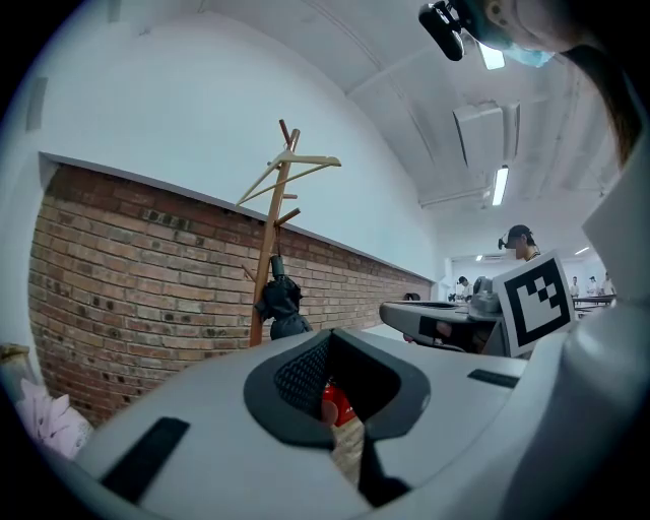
The camera is separated from the spot at [392, 218] by 66 in.
The camera sees the stand seen at [269, 254] at a depth of 17 in.
Looking through the camera, the umbrella seen at [280, 304] is about 14 in away.
